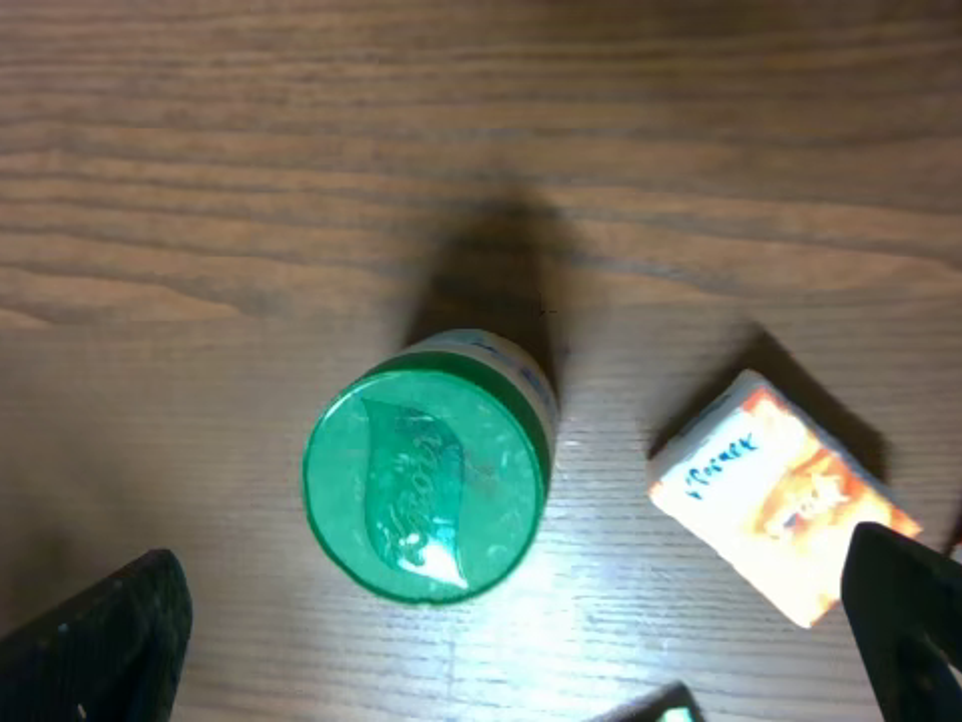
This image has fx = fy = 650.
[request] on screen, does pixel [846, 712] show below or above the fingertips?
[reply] below
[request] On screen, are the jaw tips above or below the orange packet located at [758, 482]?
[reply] below
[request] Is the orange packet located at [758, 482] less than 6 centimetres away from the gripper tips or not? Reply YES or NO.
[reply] NO
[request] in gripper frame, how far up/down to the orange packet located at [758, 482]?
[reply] down: 5.2 centimetres
